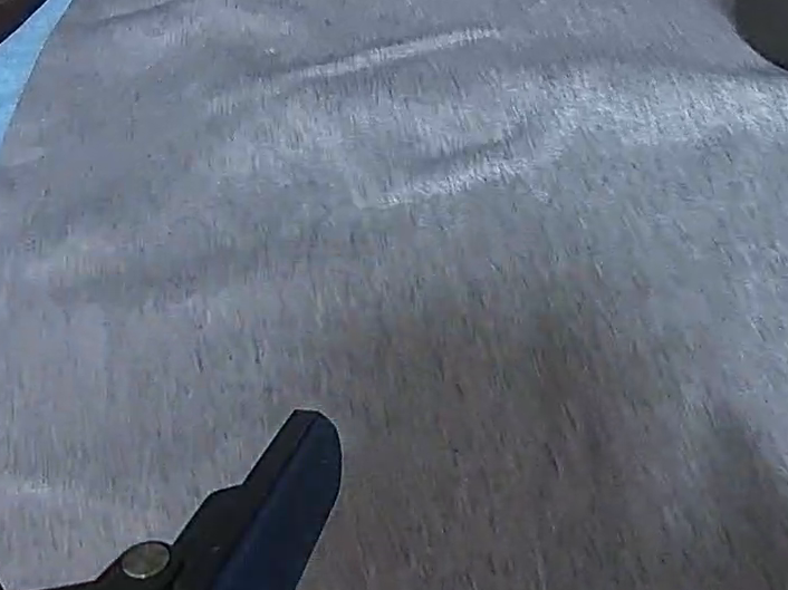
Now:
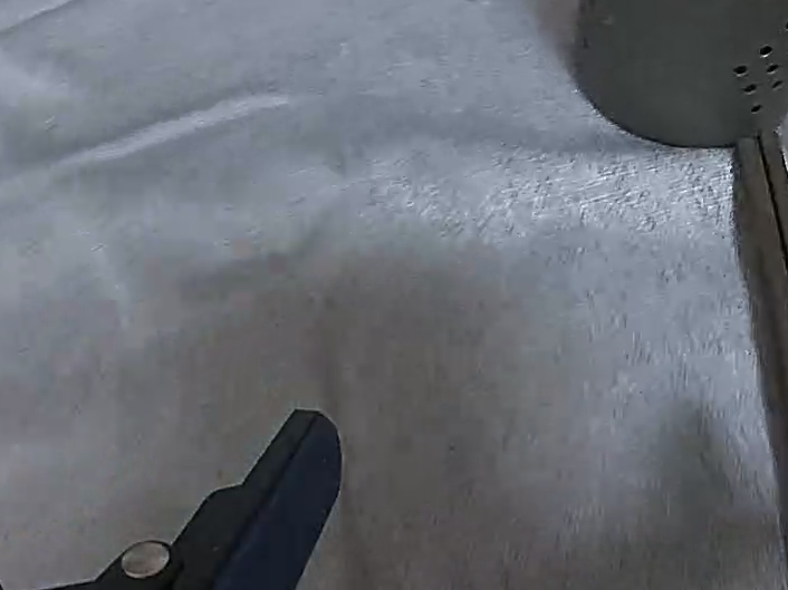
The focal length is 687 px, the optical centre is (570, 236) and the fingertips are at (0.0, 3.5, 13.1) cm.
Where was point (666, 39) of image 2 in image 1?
out of view
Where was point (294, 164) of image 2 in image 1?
[507, 76]
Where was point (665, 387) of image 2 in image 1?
out of view
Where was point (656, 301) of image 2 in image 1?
out of view
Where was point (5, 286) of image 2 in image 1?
[234, 167]
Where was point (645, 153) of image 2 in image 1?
out of view
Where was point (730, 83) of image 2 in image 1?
out of view
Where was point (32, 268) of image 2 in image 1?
[263, 152]
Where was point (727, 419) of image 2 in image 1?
out of view
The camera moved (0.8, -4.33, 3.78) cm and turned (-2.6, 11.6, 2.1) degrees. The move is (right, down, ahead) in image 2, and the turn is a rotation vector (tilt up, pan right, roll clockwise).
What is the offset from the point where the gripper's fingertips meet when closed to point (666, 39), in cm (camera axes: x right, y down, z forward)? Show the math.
Same point in image 1: out of view, so can't triangulate
Depth ≈ 17.6 cm
Right of the camera ≈ 2.6 cm
Down from the camera ≈ -5.2 cm
Offset = (right, down, depth) - fingertips = (2.6, -5.2, 17.6) - (0.0, 3.5, 13.1) = (2.6, -8.7, 4.5) cm
Between the fingers? no
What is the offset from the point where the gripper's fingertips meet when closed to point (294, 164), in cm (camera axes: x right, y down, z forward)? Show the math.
Same point in image 1: (507, 76)
Lens distortion: noticeable, but triangulation still works here
With the camera's turn undone = (507, 76) rotated by (2.6, -11.6, -2.1) degrees = (354, 40)
Disparity in y = 40 - 164 = -124 px
Pixels from centre = 40 - 236 = -196 px
Depth = (focal length × move down - pixels from centre × move ahead) / disparity = (687 × (-4.33) - (-196) × 3.78) / (-124) = (-2974.71 - (-740.88)) / (-124) = -2233.83 / (-124) = 18.0 cm
Right of the camera ≈ -7.7 cm
Down from the camera ≈ -2.0 cm
Offset = (right, down, depth) - fingertips = (-7.7, -2.0, 18.0) - (0.0, 3.5, 13.1) = (-7.7, -5.5, 4.9) cm
Between the fingers? no
